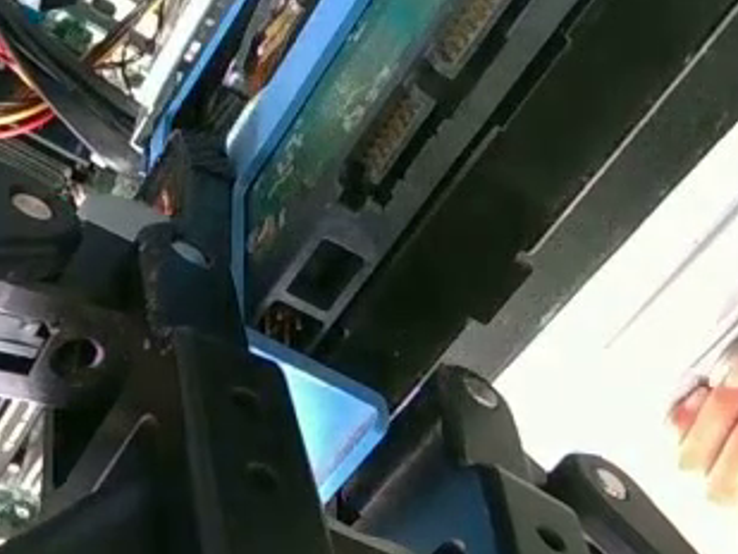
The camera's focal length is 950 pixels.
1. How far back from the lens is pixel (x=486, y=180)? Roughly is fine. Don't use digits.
twelve centimetres
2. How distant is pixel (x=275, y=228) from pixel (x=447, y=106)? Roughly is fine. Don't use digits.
three centimetres
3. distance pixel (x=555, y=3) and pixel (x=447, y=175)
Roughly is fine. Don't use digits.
two centimetres
